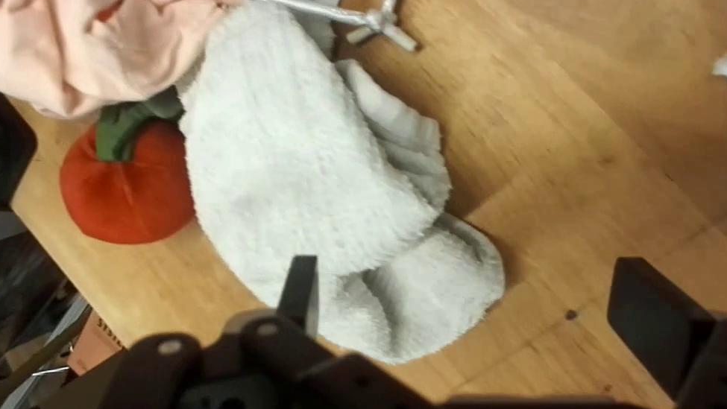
[INFO] the surface at (452,183) z distance from camera: 0.288 m
[INFO] the surface at (61,314) z-depth: 1.699 m
[INFO] the surface at (298,47) observed depth: 0.246 m
[INFO] the surface at (568,288) camera distance: 0.278 m
[INFO] viewer distance to the surface at (711,12): 0.222 m
